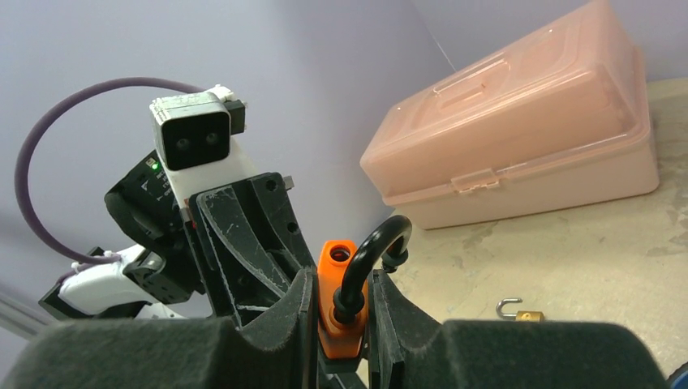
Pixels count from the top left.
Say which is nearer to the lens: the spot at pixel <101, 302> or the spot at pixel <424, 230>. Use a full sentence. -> Of the spot at pixel <101, 302> and the spot at pixel <424, 230>, the camera is closer to the spot at pixel <101, 302>.
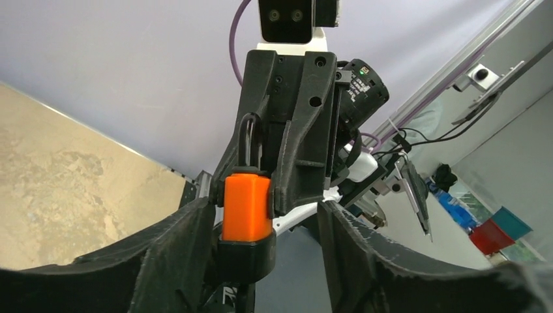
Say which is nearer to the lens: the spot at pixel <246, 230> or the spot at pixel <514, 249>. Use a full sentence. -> Of the spot at pixel <246, 230> and the spot at pixel <514, 249>, the camera is closer to the spot at pixel <246, 230>.
